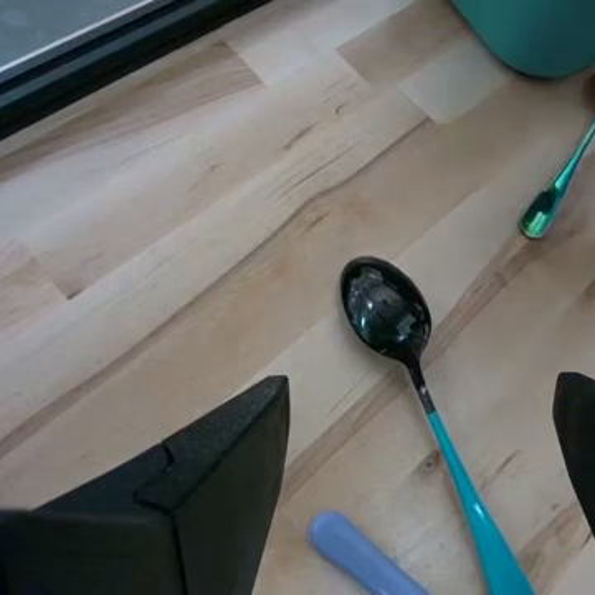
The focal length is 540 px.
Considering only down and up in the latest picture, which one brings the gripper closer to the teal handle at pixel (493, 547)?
down
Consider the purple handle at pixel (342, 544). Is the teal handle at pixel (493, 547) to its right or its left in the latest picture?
right
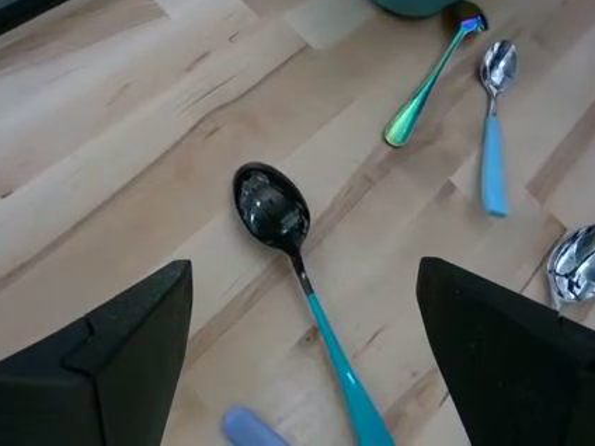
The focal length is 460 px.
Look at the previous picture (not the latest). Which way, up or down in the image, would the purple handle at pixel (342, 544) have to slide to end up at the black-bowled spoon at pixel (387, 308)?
up
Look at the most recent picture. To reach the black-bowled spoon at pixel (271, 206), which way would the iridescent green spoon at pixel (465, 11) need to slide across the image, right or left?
left
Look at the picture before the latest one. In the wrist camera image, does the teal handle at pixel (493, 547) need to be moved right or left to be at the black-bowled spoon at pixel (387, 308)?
left
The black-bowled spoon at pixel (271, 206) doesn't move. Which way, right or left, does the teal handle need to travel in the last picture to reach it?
left
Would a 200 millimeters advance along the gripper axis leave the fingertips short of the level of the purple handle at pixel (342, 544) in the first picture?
nope
